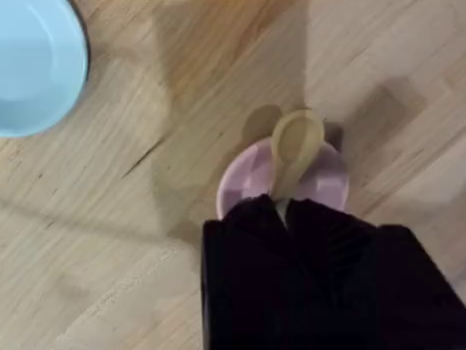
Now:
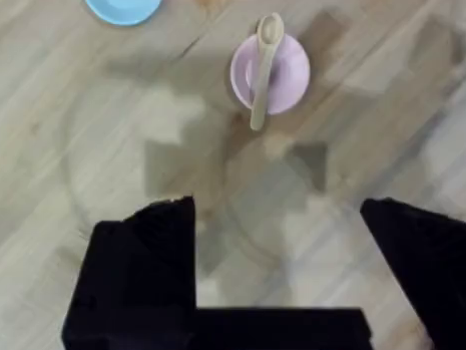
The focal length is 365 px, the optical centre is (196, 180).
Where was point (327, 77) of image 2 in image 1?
[371, 187]
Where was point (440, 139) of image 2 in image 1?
out of view
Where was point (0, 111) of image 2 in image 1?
out of view
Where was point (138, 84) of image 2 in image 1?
[58, 218]
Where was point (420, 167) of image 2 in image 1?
out of view
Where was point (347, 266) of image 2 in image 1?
out of view
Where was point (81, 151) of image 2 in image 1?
out of view
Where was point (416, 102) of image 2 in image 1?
out of view
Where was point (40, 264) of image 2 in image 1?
out of view
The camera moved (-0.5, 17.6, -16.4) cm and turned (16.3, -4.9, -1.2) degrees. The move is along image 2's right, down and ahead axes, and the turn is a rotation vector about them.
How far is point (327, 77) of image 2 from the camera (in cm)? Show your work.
In image 1: (371, 187)
Lens distortion: small
Corrected for the turn = (371, 187) rotated by (-16.3, 4.9, 1.2) degrees = (420, 302)
Shift in y = 302 - 77 = 225 px
Pixels from centre = 302 - 180 = 122 px
Depth = (focal length * move down - pixels from centre * move ahead) / shift = (365 * 17.6 - 122 * (-16.4)) / 225 = (6424 - (-2000.8)) / 225 = 8424.8 / 225 = 37.4 cm
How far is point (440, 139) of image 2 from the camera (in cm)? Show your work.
In image 1: out of view, so can't triangulate
Depth by eye ~ 39.0 cm
